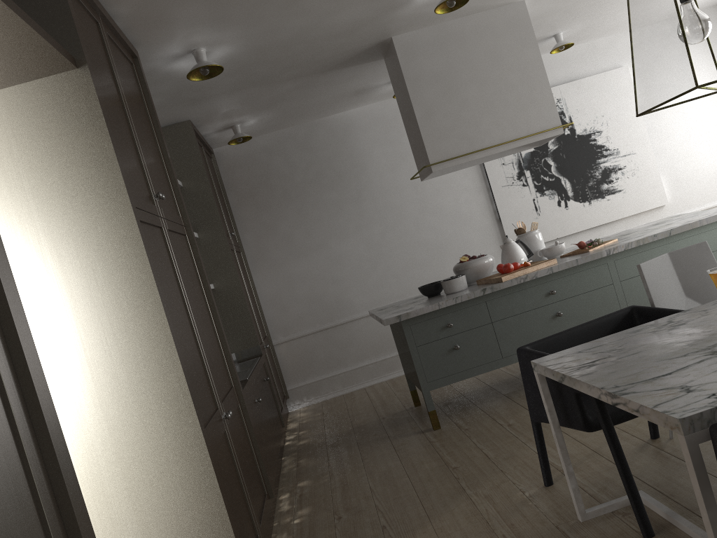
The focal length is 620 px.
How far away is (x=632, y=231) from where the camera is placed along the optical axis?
4.28 m

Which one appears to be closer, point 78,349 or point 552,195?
point 78,349

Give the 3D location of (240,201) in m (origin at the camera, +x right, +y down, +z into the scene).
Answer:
(-1.03, -0.59, 5.41)

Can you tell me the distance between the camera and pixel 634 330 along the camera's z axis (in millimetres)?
2143

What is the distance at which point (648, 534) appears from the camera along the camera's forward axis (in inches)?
76.1

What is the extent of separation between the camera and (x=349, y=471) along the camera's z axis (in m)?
3.39

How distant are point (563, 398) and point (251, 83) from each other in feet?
9.28

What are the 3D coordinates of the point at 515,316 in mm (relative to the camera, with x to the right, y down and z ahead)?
(934, 285, 3689)

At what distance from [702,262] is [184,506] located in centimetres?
225

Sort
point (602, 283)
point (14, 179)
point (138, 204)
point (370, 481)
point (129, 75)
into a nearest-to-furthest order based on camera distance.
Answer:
point (14, 179), point (138, 204), point (129, 75), point (370, 481), point (602, 283)

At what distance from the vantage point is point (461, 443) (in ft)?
10.8

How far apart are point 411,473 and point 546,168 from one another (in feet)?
11.3

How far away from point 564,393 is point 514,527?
1.77ft

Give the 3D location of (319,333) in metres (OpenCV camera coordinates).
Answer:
(-0.34, 0.57, 5.45)

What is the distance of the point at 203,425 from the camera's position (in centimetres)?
203

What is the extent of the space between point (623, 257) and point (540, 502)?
1.90m

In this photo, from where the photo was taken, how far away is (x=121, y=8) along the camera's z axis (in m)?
2.56

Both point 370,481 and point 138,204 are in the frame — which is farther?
point 370,481

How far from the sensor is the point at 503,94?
13.0 feet

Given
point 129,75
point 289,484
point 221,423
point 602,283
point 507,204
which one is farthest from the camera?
point 507,204

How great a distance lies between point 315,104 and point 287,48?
4.48 feet

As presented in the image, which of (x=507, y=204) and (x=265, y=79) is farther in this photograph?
(x=507, y=204)

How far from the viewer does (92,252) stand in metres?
1.97
